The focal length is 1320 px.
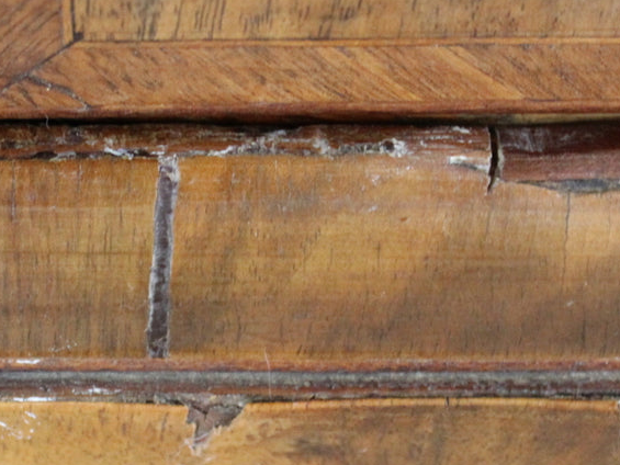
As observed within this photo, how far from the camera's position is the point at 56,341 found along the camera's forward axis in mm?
398

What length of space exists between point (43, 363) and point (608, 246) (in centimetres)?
18

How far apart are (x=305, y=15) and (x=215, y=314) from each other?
0.09 metres

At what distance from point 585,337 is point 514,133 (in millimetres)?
70

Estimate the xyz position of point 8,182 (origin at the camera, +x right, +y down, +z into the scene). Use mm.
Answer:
(-94, -16, 407)

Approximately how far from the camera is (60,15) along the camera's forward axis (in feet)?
1.29

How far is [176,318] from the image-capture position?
40cm

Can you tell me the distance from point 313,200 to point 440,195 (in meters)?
0.04

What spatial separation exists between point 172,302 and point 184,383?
3cm

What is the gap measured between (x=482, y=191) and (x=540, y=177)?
0.06 ft

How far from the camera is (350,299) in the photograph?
0.41m

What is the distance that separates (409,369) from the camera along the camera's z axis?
16.2 inches

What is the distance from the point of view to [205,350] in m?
0.40

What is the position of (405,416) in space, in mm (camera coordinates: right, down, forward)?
(30, 59, 421)

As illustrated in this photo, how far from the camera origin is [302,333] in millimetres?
407

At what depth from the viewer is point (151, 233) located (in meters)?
0.41

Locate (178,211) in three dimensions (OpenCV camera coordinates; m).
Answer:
(-0.04, -0.01, 0.41)

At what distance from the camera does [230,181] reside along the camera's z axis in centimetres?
42
